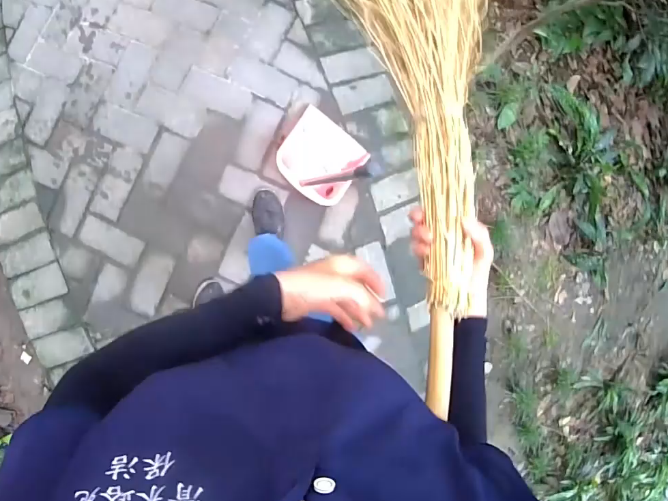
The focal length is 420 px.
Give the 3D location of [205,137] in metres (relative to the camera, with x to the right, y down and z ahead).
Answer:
(-0.421, -0.380, 1.314)

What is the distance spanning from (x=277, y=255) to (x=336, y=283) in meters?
0.779

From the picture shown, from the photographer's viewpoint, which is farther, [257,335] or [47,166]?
[47,166]

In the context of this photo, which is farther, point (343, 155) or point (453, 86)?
point (343, 155)

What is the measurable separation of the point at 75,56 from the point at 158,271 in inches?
34.30

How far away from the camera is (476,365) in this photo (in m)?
0.497

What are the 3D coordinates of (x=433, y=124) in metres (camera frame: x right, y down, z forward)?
(0.139, -0.166, 0.539)

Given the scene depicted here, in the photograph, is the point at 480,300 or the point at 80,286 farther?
the point at 80,286

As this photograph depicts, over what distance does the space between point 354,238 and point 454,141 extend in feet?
3.186

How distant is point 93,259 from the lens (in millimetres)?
1239

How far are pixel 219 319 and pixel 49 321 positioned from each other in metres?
1.241

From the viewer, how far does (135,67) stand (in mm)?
1247

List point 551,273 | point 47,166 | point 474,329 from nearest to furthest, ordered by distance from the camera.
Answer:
point 474,329, point 47,166, point 551,273

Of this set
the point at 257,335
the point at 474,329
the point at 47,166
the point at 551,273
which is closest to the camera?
the point at 257,335

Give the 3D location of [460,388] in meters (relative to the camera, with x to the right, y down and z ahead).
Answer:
(0.157, 0.162, 0.465)

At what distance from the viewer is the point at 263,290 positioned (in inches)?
17.58

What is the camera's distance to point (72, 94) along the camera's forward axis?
1206 millimetres

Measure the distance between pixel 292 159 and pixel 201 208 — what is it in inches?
13.40

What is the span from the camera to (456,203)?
19.57 inches

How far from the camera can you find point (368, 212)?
4.876 feet

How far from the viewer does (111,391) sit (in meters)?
0.338

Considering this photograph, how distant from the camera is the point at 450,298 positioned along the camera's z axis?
1.522 feet

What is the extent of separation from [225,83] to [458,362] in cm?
120.6
